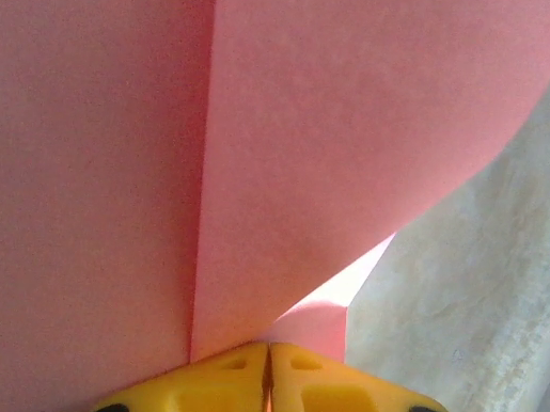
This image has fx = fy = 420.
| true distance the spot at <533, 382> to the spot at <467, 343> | 301mm. |
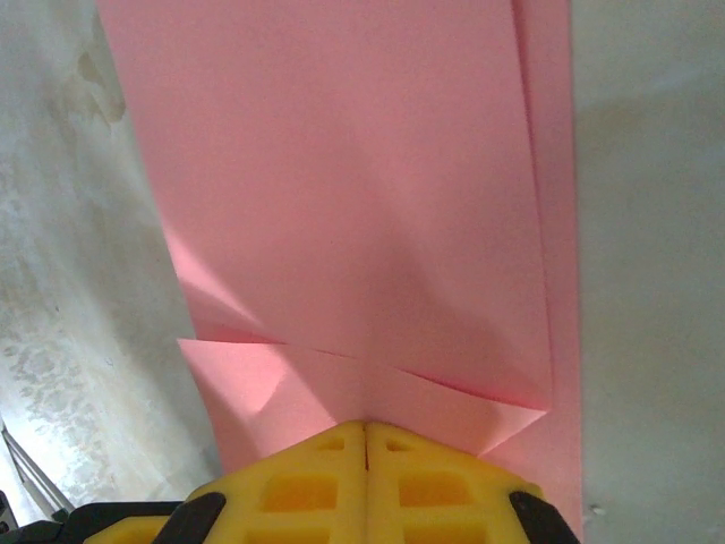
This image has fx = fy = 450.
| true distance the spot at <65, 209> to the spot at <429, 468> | 171mm. |
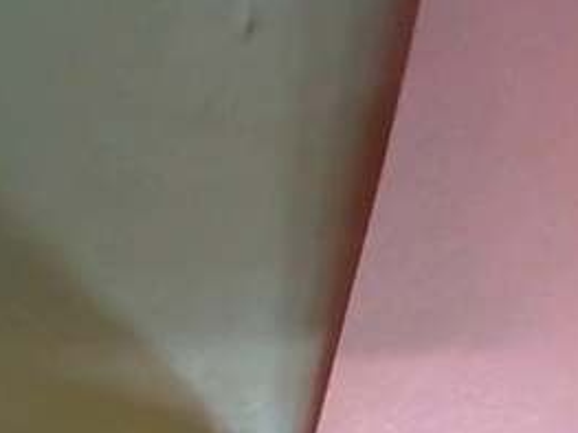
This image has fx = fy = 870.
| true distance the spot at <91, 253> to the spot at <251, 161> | 15mm. |
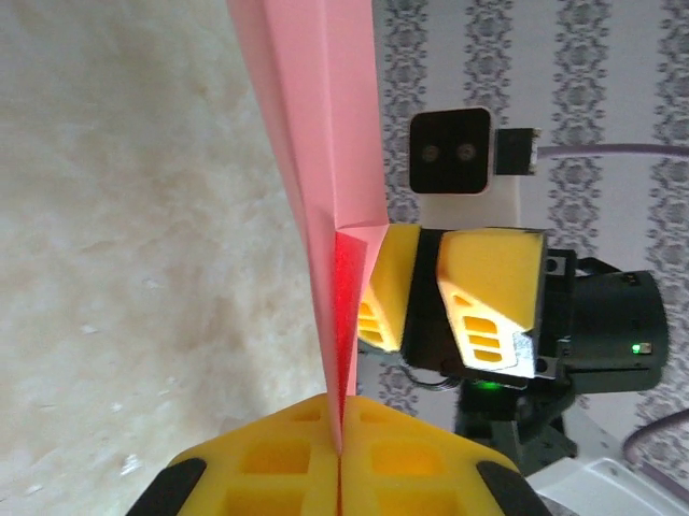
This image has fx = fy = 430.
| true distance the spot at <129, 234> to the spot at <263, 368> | 218mm. |
